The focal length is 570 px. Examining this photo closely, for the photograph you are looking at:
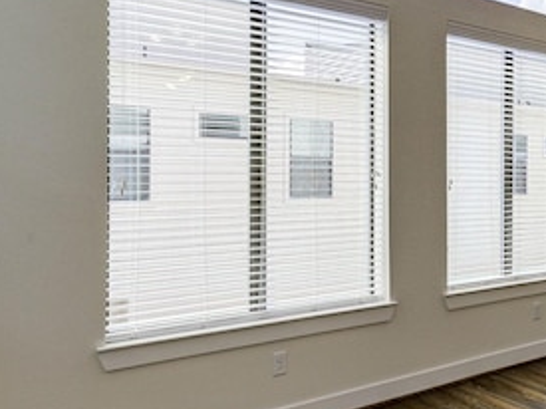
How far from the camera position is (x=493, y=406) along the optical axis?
3121 millimetres

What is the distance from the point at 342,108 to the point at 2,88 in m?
1.58

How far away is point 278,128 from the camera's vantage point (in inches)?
121

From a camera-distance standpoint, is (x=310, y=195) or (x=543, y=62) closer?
(x=310, y=195)

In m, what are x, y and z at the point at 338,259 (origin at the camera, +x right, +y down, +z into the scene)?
(0.39, 0.31, 3.22)

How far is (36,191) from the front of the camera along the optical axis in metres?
2.59

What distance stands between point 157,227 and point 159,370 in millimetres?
655

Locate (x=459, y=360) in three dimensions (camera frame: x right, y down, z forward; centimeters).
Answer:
(122, 102, 353)

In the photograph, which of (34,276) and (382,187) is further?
(382,187)

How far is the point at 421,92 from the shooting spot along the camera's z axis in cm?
338

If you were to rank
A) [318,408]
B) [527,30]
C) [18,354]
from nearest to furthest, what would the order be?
[18,354] → [318,408] → [527,30]

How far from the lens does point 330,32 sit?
319 cm

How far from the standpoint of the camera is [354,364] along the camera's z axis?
10.5 ft

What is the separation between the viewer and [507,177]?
3791 mm

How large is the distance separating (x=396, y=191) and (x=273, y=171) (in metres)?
0.76

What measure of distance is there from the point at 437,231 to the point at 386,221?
1.28ft

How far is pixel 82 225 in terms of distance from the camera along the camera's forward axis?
105 inches

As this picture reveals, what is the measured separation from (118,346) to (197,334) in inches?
13.5

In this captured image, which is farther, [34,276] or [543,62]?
[543,62]

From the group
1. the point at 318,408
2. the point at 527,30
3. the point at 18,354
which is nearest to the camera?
the point at 18,354

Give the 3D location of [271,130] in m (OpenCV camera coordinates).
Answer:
(0.01, -0.39, 3.04)

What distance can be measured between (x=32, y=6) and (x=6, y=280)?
110cm

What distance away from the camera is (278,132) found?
10.0 feet
